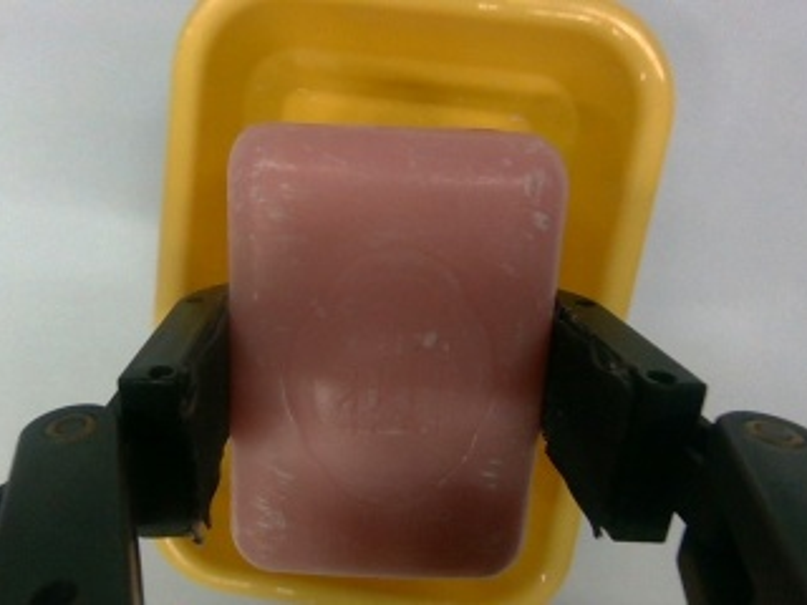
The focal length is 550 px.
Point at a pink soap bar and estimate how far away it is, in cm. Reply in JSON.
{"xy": [397, 366], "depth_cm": 7.6}
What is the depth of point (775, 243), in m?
0.136
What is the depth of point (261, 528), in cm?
8.3
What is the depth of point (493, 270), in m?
0.073
